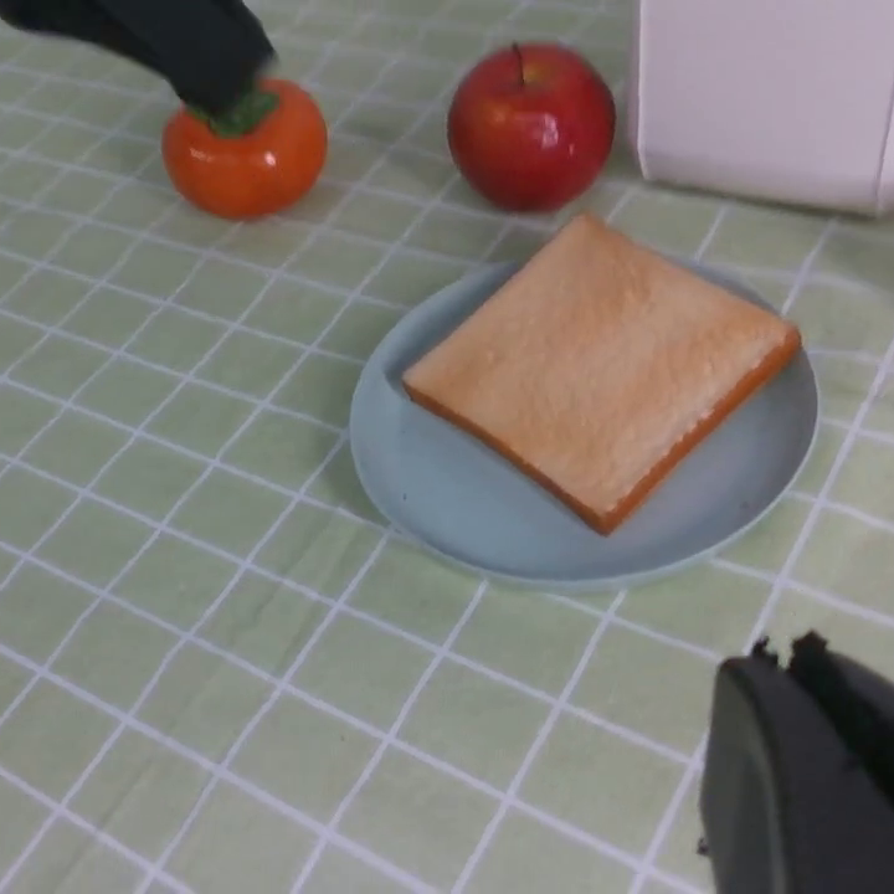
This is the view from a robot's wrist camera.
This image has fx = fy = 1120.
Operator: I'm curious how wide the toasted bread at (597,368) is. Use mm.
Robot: ~110 mm.
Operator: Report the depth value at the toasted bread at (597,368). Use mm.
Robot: ~456 mm.
